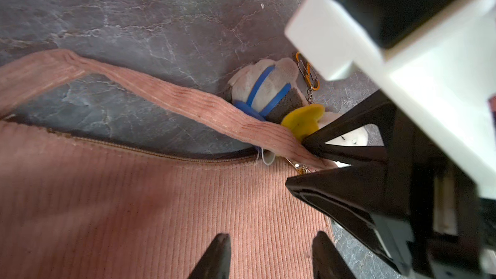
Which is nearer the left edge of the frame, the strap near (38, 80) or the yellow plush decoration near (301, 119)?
The strap

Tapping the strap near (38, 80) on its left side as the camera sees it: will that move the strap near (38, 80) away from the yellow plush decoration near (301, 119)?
No

